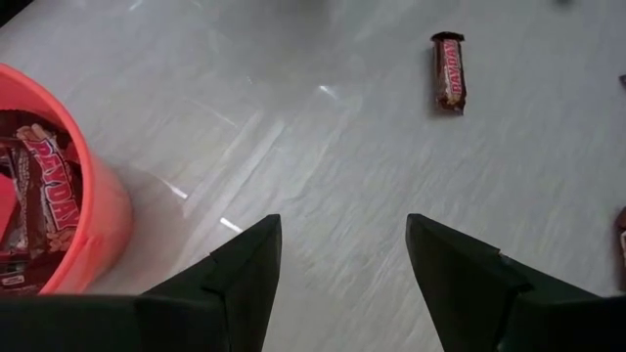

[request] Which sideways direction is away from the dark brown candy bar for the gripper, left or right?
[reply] Left.
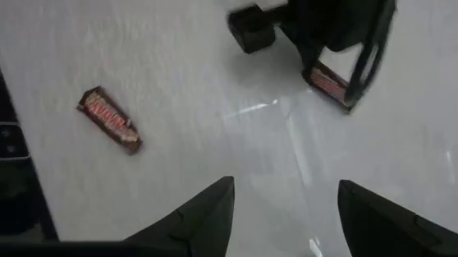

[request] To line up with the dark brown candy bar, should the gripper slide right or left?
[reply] Left.
